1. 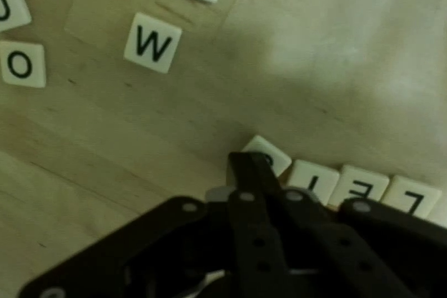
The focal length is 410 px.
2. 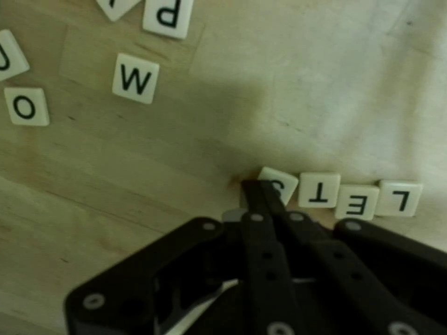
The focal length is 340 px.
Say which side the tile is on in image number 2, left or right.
Right
